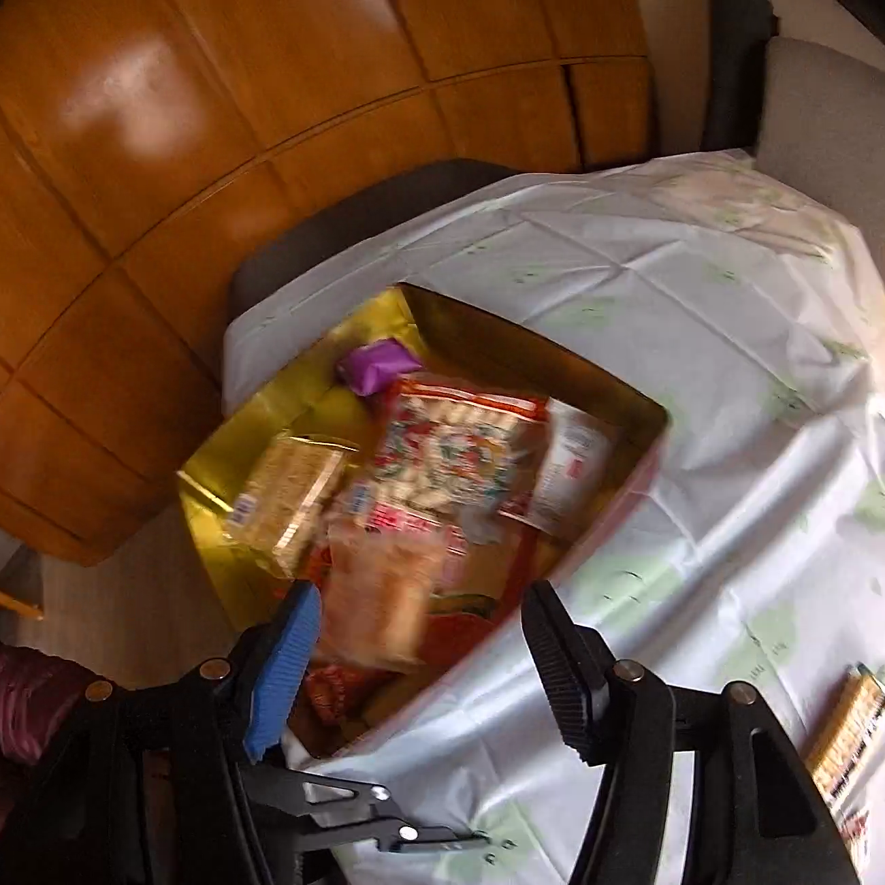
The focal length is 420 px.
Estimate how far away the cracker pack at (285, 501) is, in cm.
32.0
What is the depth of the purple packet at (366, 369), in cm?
36.5
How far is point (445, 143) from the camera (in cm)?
72.7
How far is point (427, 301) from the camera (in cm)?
34.8
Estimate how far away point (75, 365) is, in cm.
71.7
